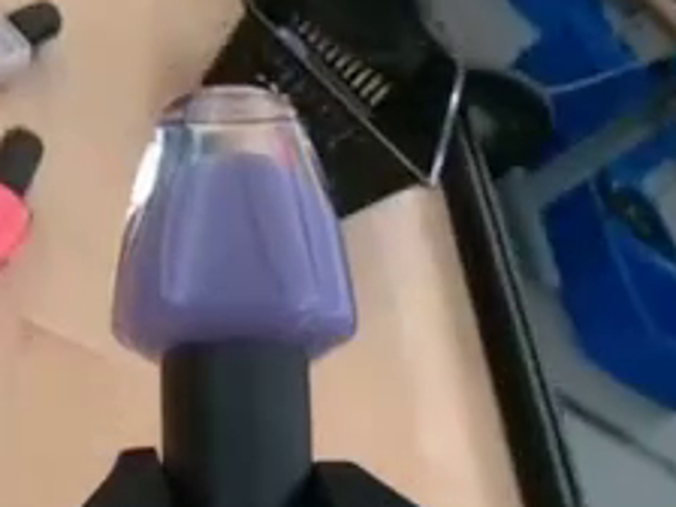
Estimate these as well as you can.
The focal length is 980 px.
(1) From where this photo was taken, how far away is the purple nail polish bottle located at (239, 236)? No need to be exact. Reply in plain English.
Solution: Along the camera's viewing axis, the purple nail polish bottle located at (239, 236) is 0.1 m out.
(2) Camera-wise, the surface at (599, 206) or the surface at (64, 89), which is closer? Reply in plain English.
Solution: Of the surface at (599, 206) and the surface at (64, 89), the shallower in depth is the surface at (64, 89).
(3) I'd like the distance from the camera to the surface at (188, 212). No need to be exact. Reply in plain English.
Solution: The z-distance from the camera to the surface at (188, 212) is 0.1 m.
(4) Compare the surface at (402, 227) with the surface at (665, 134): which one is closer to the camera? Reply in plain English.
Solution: The surface at (402, 227) and the surface at (665, 134) differ in depth, and the closer of them is the surface at (402, 227).
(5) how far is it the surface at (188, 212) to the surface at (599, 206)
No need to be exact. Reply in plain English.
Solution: The straight-line distance between the surface at (188, 212) and the surface at (599, 206) is 3.1 m.
